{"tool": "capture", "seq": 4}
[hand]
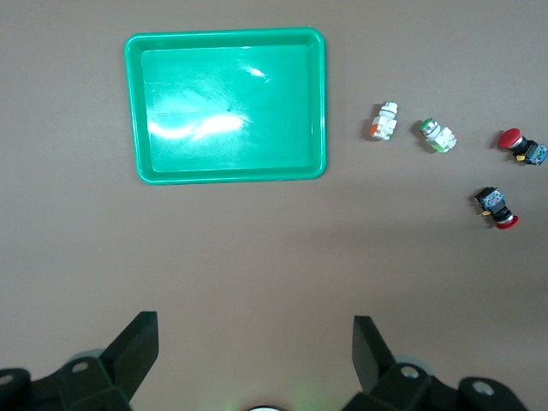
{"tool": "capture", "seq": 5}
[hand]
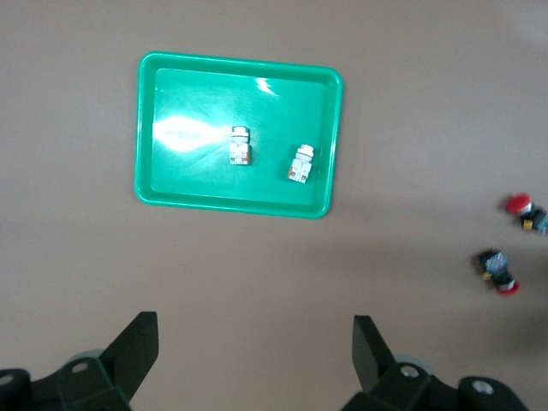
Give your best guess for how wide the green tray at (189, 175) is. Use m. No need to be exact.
Approximately 0.34 meters

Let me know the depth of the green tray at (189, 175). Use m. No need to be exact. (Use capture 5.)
Approximately 0.59 meters

